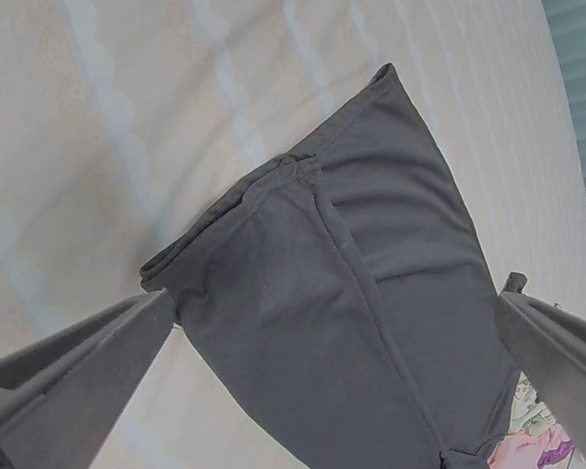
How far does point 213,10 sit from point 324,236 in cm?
17.6

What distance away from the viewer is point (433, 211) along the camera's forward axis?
1.194ft

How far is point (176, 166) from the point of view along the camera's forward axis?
0.651ft

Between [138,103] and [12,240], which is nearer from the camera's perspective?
[12,240]

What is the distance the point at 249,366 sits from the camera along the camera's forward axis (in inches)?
9.13

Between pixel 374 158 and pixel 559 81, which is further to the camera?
pixel 559 81

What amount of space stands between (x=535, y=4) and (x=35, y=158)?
1.261m

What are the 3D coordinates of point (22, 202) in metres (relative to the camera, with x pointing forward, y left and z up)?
(0.152, 0.131, 0.008)

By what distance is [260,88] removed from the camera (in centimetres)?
22.9

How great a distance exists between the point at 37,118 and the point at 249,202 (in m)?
0.128

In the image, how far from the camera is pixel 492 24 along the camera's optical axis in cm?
50.3

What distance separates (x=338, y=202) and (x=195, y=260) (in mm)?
122

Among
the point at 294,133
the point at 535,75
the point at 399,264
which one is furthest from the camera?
the point at 535,75

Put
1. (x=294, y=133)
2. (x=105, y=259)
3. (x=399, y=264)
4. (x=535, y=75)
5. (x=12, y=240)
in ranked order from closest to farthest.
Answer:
(x=12, y=240) < (x=105, y=259) < (x=294, y=133) < (x=399, y=264) < (x=535, y=75)

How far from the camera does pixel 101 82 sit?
0.166 metres

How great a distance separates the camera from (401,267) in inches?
12.90

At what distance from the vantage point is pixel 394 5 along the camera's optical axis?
31.2 centimetres

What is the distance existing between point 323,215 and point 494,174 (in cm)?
36.6

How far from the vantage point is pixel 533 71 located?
2.219 feet

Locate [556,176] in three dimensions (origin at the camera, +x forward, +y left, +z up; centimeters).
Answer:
(77.8, -68.7, 11.3)

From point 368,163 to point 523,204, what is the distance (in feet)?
1.504

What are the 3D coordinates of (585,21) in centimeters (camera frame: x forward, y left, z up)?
(94.5, -117.7, 77.2)

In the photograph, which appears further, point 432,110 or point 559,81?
point 559,81
